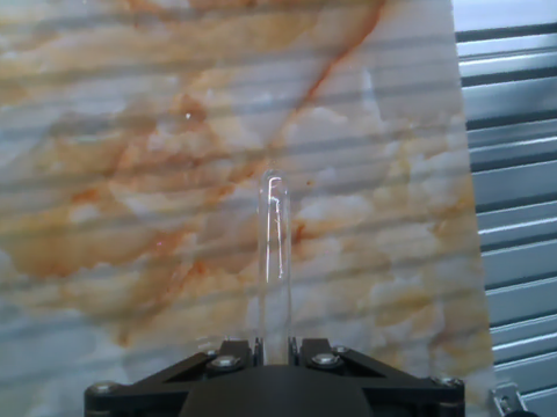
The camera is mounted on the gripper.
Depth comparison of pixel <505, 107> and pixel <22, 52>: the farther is pixel <505, 107>.
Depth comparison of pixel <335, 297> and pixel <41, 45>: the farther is pixel <335, 297>.
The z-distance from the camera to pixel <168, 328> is 45.7 cm.
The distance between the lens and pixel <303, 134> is 45.6 cm.
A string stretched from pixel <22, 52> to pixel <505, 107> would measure 41.8 cm.
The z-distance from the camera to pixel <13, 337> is 43.4 cm.
